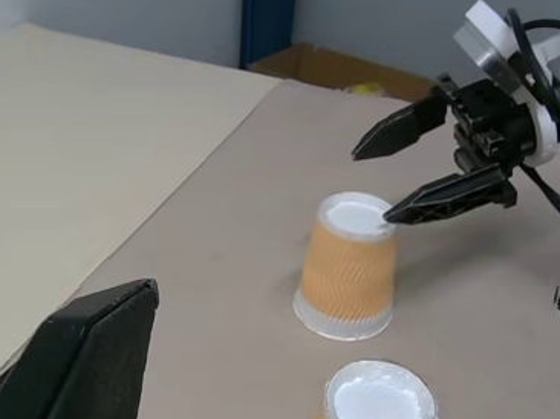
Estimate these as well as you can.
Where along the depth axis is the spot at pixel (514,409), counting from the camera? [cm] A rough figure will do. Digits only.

35

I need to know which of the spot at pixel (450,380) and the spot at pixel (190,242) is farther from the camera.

spot at pixel (190,242)

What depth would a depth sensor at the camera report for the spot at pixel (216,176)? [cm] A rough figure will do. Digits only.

57

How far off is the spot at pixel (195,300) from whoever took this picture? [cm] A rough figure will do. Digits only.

42

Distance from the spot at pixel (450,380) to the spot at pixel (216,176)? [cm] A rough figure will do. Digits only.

29

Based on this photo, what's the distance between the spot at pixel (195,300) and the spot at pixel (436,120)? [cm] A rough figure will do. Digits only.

22

